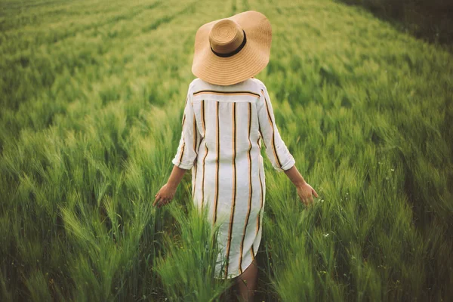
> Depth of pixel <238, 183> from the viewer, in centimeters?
around 170.2 cm
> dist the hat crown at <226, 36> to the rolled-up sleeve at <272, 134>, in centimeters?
around 55.7 cm
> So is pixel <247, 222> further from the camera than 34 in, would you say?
yes
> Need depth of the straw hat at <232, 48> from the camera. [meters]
around 1.529 m
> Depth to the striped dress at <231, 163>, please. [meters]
around 1.695 m
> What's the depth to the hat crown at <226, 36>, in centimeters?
around 150.2 cm
